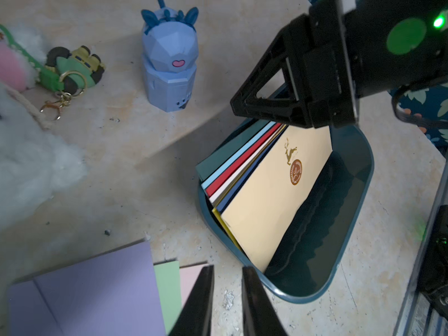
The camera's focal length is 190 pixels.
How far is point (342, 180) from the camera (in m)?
0.28
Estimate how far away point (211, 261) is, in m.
0.21
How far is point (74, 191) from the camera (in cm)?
19.4
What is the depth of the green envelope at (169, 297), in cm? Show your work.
Real size: about 2.0 cm
Endpoints: (159, 299), (180, 295)
Apparent size = sqrt((180 - 159)^2 + (299 - 295)^2) = 21 px
Distance = focal length * real size / apparent size = 190 * 2.0 / 21 = 18.1 cm
